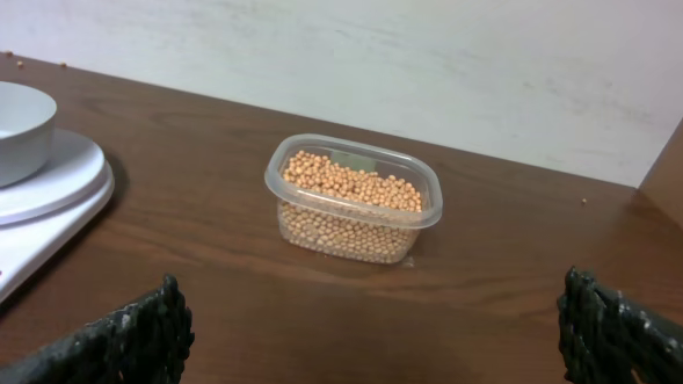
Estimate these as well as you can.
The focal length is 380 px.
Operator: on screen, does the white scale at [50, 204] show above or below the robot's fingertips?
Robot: Above.
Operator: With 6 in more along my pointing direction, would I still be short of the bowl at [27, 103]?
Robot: Yes.
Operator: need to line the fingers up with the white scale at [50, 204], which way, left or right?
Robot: Left.
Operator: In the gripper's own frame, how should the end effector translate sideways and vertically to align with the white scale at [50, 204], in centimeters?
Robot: Left: 23.6 cm, then down: 5.9 cm.
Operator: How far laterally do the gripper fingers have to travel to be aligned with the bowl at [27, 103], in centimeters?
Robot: Left: 27.8 cm.
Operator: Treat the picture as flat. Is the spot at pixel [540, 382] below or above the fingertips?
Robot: Below.
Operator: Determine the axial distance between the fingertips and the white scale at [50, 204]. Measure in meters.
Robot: 0.170 m.
